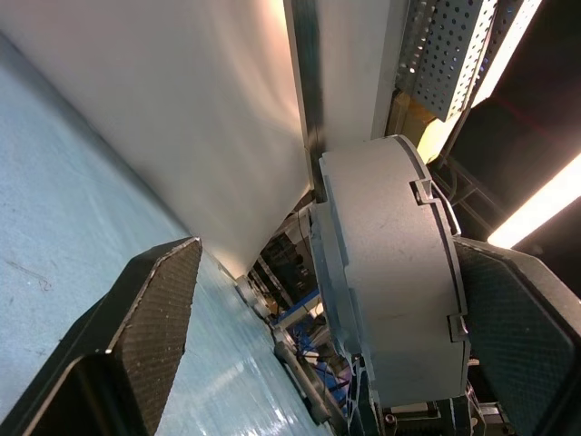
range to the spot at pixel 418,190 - 9.6 cm.
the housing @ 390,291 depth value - 8.8 cm.
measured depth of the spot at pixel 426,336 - 9.0 cm.
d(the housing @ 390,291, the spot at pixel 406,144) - 4.5 cm.
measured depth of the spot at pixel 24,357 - 15.5 cm.
